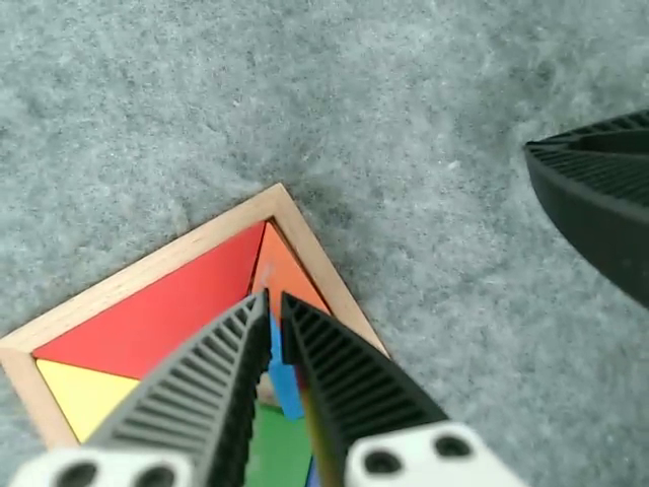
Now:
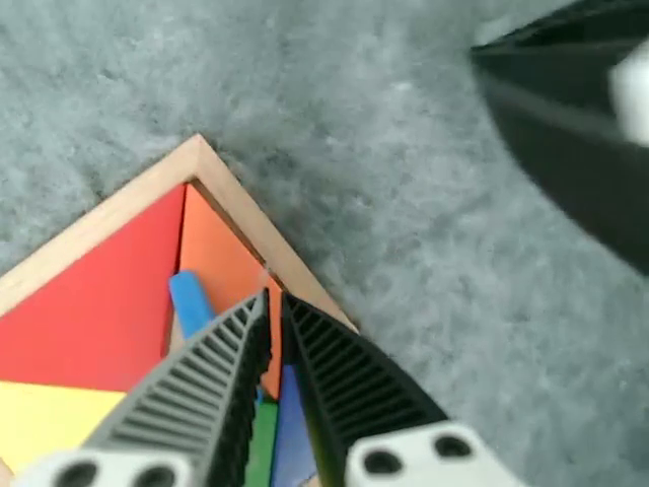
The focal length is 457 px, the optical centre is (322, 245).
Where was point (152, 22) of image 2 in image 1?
[251, 90]
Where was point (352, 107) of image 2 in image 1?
[403, 176]
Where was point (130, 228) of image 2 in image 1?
[216, 253]
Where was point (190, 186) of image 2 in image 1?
[268, 224]
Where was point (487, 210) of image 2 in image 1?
[506, 274]
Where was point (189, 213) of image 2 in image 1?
[265, 246]
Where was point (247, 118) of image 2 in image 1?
[318, 175]
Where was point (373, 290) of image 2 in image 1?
[407, 330]
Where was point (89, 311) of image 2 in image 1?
[173, 318]
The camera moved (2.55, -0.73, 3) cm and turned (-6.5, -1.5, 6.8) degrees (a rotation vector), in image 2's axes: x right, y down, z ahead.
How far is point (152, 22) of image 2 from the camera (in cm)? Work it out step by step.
Same point in image 1: (251, 90)
Lens distortion: small
Without the rotation = (251, 90) rotated by (6.5, 1.5, -6.8) degrees = (239, 40)
Shift in x = 239 - 152 = 87 px
Pixels from centre = 239 - 322 = -83 px
Depth = (focal length × move right - pixels from centre × move ahead) / shift = (457 × 2.55 - (-83) × 3) / 87 = (1165.35 - (-249)) / 87 = 1414.35 / 87 = 16.3 cm
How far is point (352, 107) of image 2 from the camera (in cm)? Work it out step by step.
Same point in image 1: (403, 176)
Lens distortion: small
Without the rotation = (403, 176) rotated by (6.5, 1.5, -6.8) degrees = (405, 111)
Shift in x = 405 - 352 = 53 px
Pixels from centre = 405 - 322 = 83 px
Depth = (focal length × move right - pixels from centre × move ahead) / shift = (457 × 2.55 - 83 × 3) / 53 = (1165.35 - 249) / 53 = 916.35 / 53 = 17.3 cm
